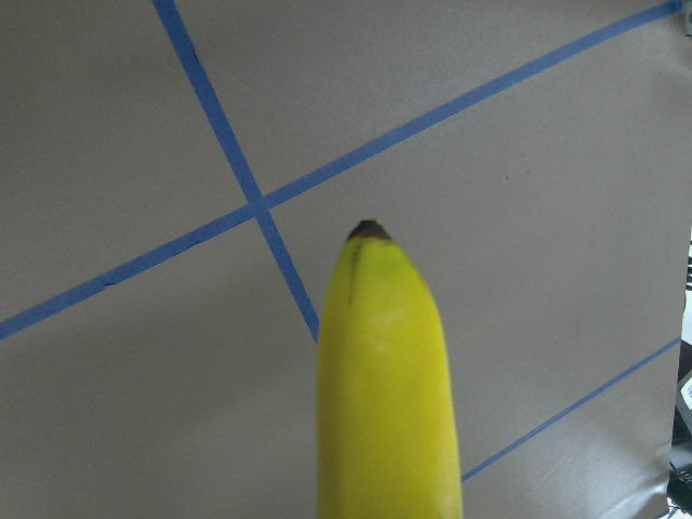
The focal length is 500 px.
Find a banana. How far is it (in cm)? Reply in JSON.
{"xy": [387, 451], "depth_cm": 13.4}
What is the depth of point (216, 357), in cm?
35.7
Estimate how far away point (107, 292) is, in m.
0.306
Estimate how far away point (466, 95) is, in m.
0.349
